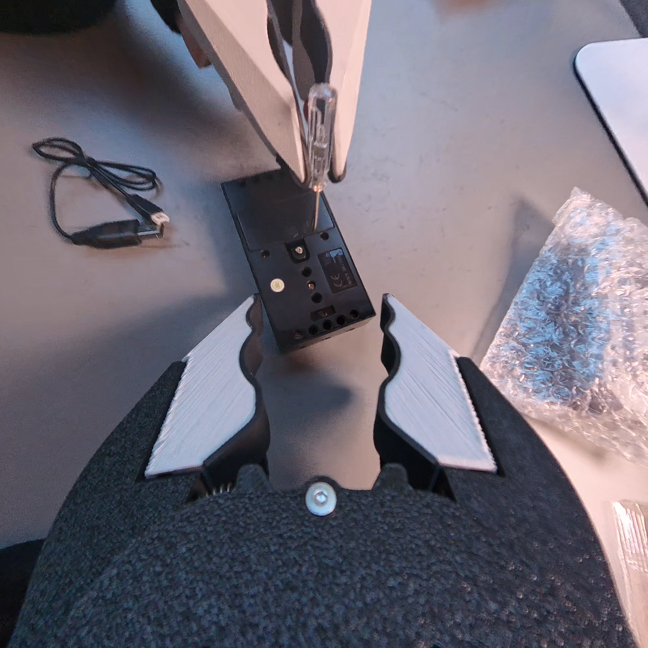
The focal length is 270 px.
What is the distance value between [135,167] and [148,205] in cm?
3.2

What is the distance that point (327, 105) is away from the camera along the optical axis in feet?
0.287

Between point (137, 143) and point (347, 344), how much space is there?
7.75 inches

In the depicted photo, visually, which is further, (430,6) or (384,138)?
(430,6)

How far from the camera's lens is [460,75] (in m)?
0.228

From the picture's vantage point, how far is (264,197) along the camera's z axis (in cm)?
15.7

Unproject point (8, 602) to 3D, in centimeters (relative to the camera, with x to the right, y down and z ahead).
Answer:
(-12.8, 11.3, 11.0)

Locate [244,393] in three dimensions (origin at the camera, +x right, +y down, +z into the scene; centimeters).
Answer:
(-2.3, 2.0, 7.9)

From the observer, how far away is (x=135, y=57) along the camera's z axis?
0.200 meters

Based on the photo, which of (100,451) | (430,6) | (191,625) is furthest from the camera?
(430,6)

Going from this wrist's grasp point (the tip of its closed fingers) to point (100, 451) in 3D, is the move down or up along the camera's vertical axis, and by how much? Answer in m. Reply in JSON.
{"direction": "down", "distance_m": 0.044}

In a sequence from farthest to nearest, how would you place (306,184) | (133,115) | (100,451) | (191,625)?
(133,115) > (306,184) > (100,451) > (191,625)

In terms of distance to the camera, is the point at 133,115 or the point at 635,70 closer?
the point at 133,115

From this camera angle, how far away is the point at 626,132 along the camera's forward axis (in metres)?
0.227

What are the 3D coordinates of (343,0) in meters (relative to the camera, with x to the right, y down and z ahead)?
(0.006, -0.107, 0.090)

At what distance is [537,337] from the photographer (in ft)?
0.549

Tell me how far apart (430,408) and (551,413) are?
0.447 ft

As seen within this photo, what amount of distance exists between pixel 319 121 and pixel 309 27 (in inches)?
1.39

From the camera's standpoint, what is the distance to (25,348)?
15.0 centimetres

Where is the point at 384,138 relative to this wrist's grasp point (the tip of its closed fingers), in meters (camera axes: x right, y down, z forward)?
(0.046, -0.126, 0.054)

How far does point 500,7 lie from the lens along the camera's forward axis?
0.252 metres

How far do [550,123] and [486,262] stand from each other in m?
0.148

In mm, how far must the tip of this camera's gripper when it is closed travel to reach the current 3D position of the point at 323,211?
51

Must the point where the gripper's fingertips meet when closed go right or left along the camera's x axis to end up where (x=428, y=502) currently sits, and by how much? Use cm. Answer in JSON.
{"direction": "right", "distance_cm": 2.0}

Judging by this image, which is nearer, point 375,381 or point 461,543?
point 461,543

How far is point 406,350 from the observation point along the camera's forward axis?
0.313ft
